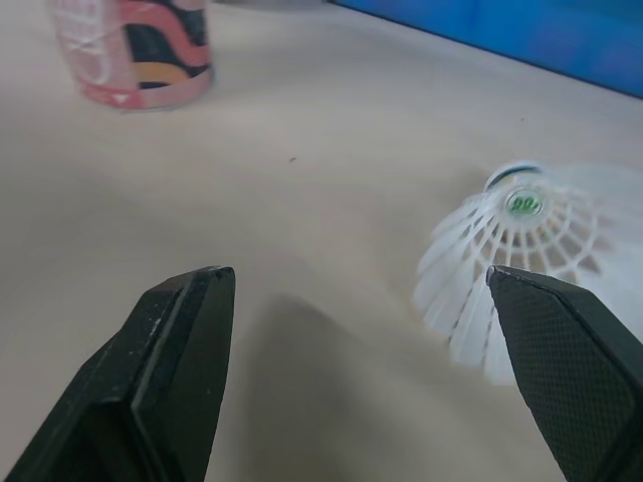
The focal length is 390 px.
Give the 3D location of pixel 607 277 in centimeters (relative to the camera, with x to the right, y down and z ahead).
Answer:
(9.9, 1.3, 13.4)

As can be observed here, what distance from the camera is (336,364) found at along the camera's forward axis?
0.349 feet

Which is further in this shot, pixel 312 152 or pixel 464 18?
pixel 464 18

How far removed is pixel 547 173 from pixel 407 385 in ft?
0.371

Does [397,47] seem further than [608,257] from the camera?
Yes

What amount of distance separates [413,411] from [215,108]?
0.164 m

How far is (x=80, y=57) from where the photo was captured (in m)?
0.168

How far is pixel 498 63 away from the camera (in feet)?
0.885

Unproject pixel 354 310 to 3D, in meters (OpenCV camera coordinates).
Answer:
(0.009, 0.021, 0.119)

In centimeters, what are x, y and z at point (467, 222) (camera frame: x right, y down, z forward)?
(5.5, -0.7, 14.9)

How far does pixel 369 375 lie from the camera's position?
0.345ft

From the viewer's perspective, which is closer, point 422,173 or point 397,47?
point 422,173

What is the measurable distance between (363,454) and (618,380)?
0.055m

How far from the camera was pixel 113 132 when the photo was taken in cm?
17.4

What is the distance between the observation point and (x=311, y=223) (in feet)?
0.469

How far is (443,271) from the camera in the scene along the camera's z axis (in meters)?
0.133

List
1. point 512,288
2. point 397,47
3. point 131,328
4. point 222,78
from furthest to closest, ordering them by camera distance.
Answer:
point 397,47 → point 222,78 → point 512,288 → point 131,328

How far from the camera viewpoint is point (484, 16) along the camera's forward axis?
0.850ft

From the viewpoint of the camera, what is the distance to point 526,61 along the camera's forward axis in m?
0.267

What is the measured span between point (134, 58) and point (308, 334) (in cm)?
14.2

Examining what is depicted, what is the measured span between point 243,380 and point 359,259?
5.5 centimetres

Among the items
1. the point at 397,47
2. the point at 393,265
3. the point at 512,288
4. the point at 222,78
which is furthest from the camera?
the point at 397,47
